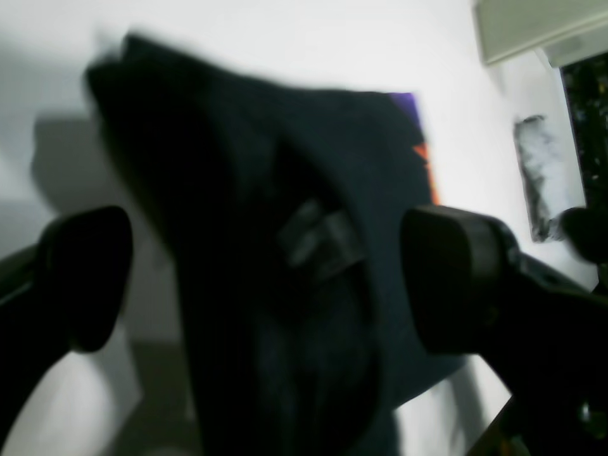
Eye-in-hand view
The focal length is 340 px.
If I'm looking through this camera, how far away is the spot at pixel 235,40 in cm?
18.0
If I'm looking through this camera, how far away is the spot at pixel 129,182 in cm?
13.2
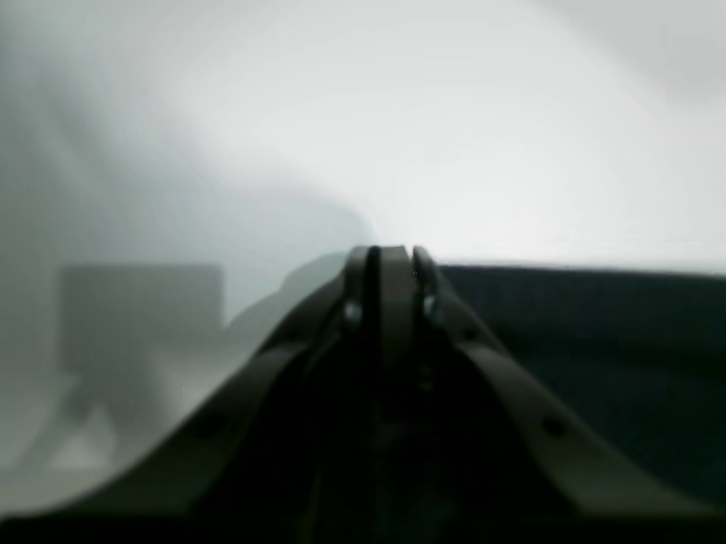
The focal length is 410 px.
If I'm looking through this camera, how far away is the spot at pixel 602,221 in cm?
12.8
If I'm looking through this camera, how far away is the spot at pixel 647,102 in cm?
12.6
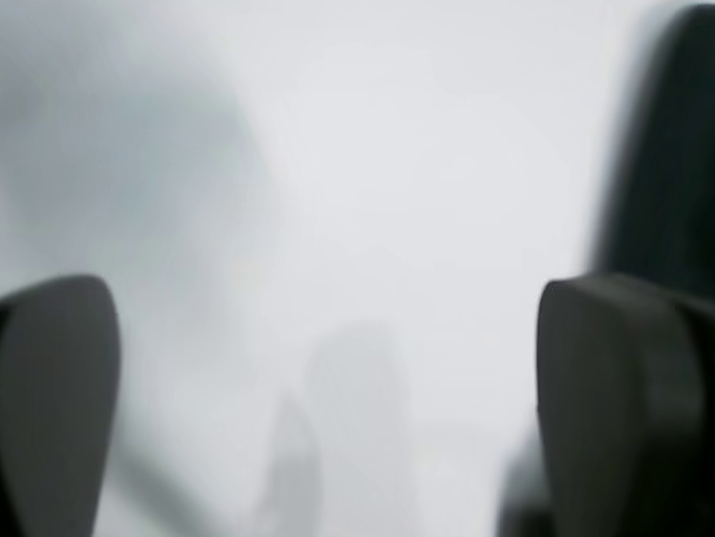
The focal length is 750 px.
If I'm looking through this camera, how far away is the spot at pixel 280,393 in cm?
20.8
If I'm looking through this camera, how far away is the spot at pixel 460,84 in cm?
20.8
